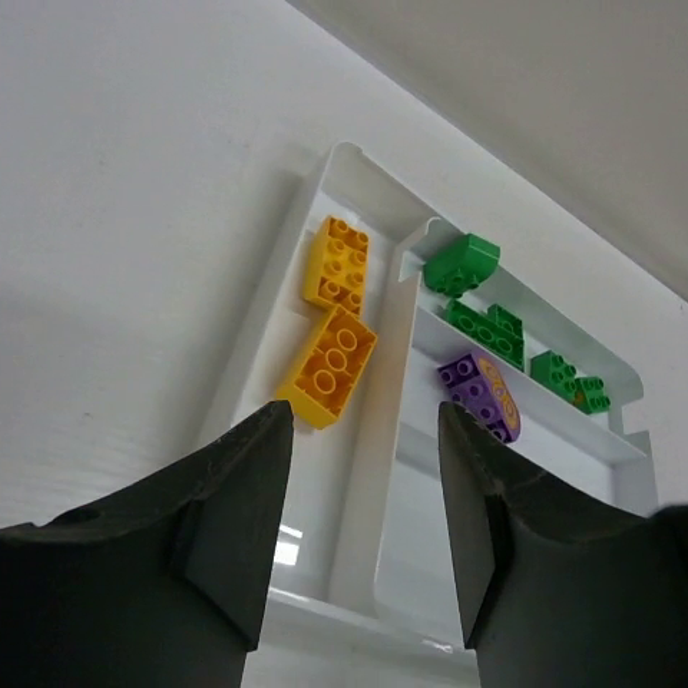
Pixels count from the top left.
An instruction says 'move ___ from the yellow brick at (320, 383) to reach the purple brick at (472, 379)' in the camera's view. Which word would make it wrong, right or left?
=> Left
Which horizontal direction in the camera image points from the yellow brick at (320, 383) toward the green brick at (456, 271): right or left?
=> Right
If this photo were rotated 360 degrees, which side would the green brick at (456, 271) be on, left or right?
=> Right
